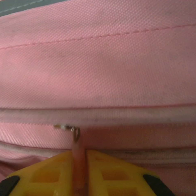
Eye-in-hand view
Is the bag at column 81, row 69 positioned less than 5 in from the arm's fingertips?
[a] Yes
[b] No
a
